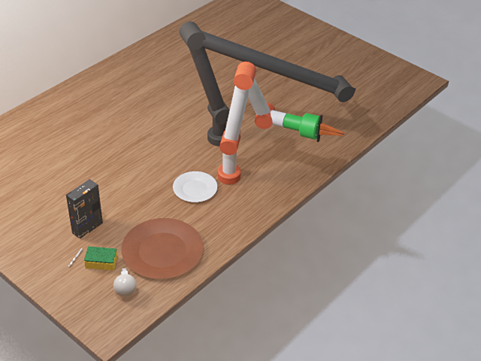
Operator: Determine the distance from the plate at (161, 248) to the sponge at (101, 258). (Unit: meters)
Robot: It's about 0.19m.
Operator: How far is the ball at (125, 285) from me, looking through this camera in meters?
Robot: The camera is 2.27m from the ball at (125, 285).
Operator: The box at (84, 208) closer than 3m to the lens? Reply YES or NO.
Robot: YES
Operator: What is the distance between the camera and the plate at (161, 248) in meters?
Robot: The depth is 2.45m.
